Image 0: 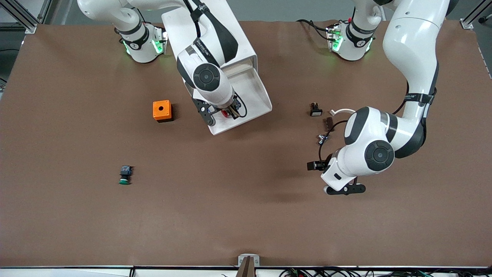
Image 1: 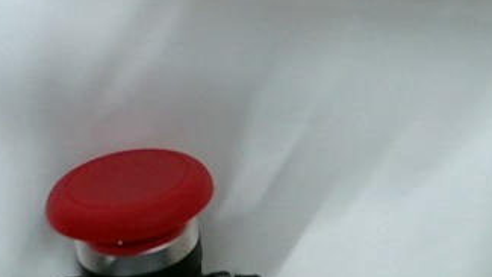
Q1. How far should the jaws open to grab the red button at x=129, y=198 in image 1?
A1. 3.7 centimetres.

